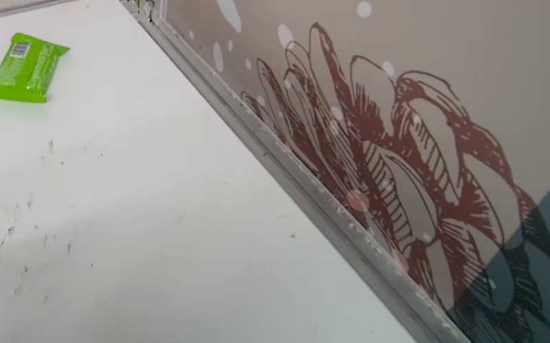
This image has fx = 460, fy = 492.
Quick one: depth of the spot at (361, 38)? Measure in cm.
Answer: 33.0 centimetres
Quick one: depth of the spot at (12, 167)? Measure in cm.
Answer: 29.9 centimetres
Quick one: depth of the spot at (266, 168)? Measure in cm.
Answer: 37.1 centimetres
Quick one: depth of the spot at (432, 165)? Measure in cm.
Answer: 33.0 centimetres
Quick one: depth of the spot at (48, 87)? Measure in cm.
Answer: 36.0 centimetres
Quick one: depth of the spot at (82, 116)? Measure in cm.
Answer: 34.8 centimetres
